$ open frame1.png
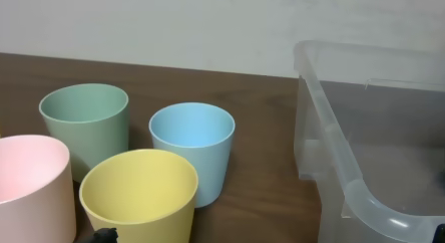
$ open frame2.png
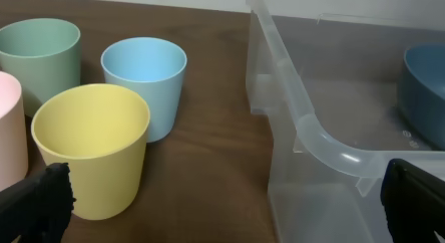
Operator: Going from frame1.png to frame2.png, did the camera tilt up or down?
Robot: down
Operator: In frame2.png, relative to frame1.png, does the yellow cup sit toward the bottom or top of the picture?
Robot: top
